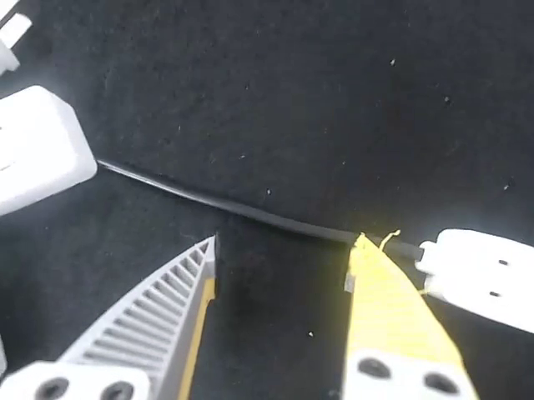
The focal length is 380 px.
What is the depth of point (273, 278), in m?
0.148
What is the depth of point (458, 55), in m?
0.173
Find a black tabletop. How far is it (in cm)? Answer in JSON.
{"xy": [275, 92], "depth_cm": 15.8}
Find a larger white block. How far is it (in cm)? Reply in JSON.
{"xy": [37, 150], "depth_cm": 12.2}
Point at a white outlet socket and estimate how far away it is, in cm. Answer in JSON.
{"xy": [484, 275], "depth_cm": 14.0}
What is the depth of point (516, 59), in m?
0.177
